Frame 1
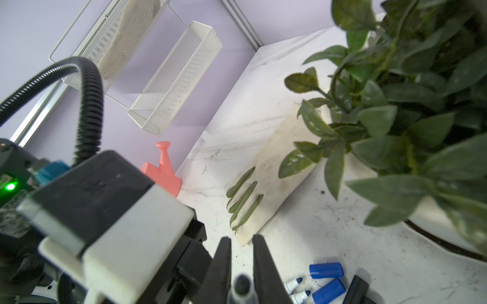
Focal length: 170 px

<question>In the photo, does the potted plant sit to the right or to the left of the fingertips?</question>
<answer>right</answer>
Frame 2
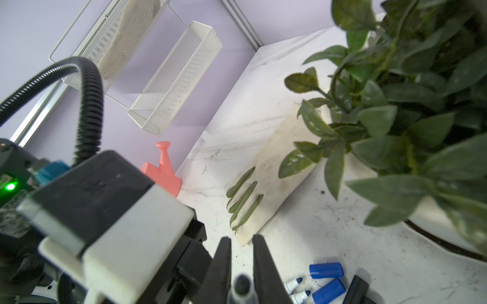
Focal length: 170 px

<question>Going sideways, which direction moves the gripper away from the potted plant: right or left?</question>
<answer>left</answer>
